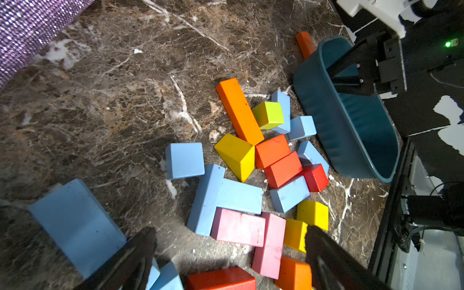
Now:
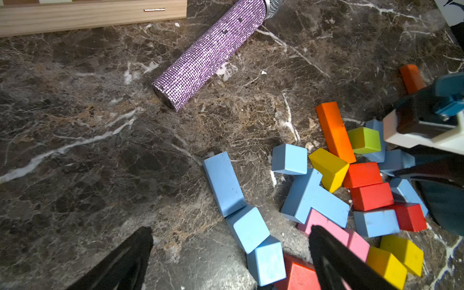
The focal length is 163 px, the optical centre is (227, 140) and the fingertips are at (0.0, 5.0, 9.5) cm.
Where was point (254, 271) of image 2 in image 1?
out of view
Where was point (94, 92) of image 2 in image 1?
out of view
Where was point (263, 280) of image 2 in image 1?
out of view
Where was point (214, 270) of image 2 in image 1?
out of view
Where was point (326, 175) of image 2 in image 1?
[233, 164]
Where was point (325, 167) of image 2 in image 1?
[231, 156]
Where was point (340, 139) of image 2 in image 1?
[245, 119]
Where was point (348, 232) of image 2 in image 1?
[264, 217]
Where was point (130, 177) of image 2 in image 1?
out of view
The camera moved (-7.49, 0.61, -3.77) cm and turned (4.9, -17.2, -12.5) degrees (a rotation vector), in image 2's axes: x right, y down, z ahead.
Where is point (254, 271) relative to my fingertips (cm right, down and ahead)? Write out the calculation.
In image 1: out of view, so can't triangulate
Depth ≈ 15.8 cm
Right of the camera ≈ 2.6 cm
Down from the camera ≈ 11.9 cm
Offset = (right, down, depth) - fingertips = (2.6, 11.9, 15.8) - (0.0, 5.0, 9.5) = (2.6, 6.9, 6.3) cm
Between the fingers? no
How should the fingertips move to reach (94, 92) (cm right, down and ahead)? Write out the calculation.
In image 1: out of view, so can't triangulate
Depth ≈ 17.5 cm
Right of the camera ≈ -14.3 cm
Down from the camera ≈ -4.9 cm
Offset = (right, down, depth) - fingertips = (-14.3, -4.9, 17.5) - (0.0, 5.0, 9.5) = (-14.3, -9.9, 8.0) cm
Between the fingers? no
